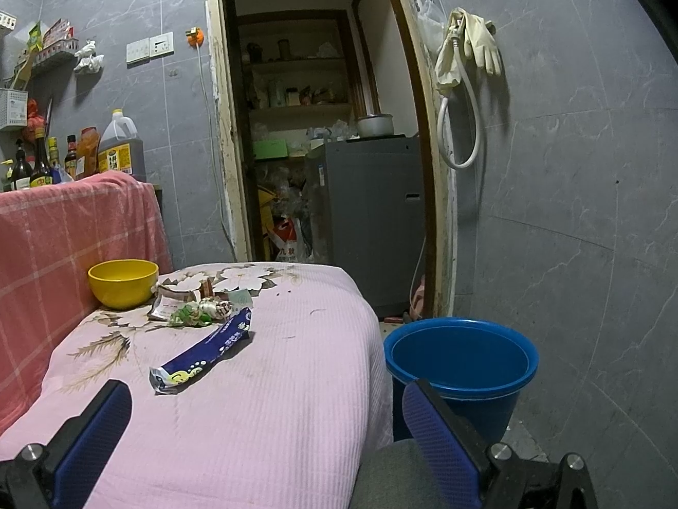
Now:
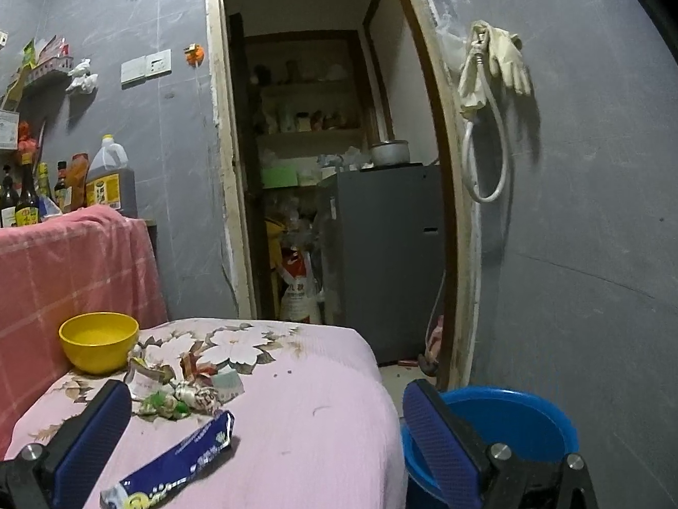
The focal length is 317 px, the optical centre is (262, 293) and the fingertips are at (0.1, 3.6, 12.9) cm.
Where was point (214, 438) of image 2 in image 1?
[236, 328]
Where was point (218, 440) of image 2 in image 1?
[240, 328]
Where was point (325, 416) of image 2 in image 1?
[320, 315]
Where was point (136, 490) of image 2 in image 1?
[176, 369]
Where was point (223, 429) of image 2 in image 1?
[243, 320]
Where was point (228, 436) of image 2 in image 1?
[248, 324]
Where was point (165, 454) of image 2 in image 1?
[196, 345]
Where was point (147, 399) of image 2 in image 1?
[175, 313]
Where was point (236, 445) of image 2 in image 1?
[252, 336]
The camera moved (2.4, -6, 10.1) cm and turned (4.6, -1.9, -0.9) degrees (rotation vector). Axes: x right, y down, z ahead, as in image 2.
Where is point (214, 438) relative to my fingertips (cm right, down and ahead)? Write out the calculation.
Match in image 1: (236, 328)
Lens distortion: too large to triangulate
Depth by eye ~ 25.6 cm
Right of the camera ~ -4.3 cm
Down from the camera ~ 12.8 cm
Offset = (right, down, depth) - fingertips = (-4.3, 12.8, 25.6) - (0.1, 3.6, 12.9) = (-4.4, 9.2, 12.7) cm
Between the fingers? no
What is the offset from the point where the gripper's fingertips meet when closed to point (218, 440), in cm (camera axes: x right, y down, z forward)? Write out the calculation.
Match in image 1: (240, 328)
Lens distortion: too large to triangulate
Depth by eye ~ 25.3 cm
Right of the camera ~ -3.9 cm
Down from the camera ~ 12.8 cm
Offset = (right, down, depth) - fingertips = (-3.9, 12.8, 25.3) - (0.1, 3.6, 12.9) = (-4.0, 9.2, 12.4) cm
Between the fingers? no
